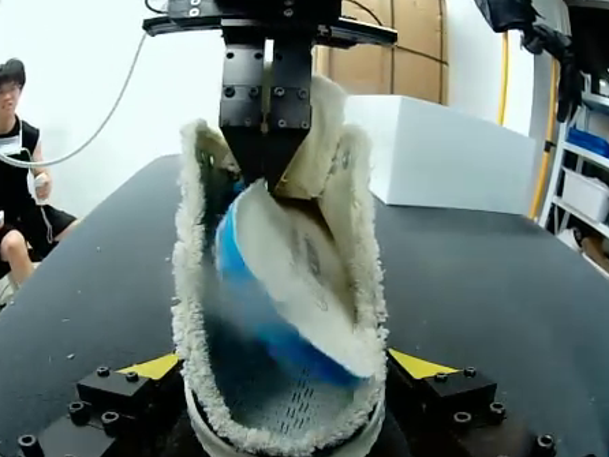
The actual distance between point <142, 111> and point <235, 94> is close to one thousand five hundred thirty-three millimetres.
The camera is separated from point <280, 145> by one hundred thirty-eight millimetres.
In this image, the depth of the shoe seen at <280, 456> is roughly fifty-eight millimetres.
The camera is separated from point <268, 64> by one hundred thirty-two millimetres.
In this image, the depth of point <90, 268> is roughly one hundred eighty-three millimetres.
